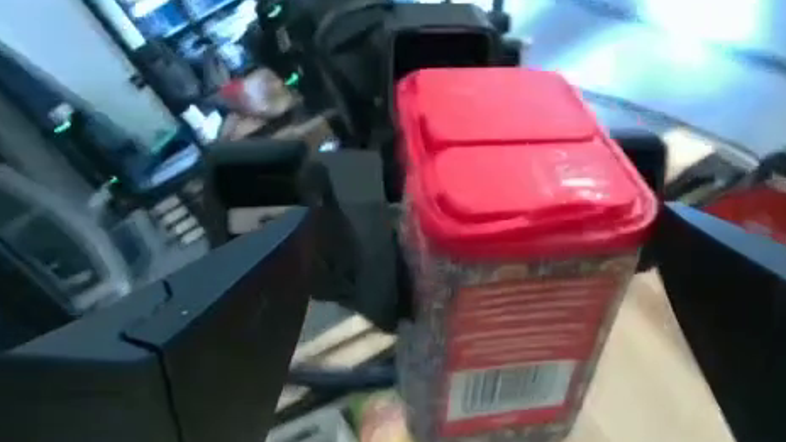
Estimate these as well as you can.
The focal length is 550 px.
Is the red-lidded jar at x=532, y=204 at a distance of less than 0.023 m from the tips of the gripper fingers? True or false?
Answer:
True.
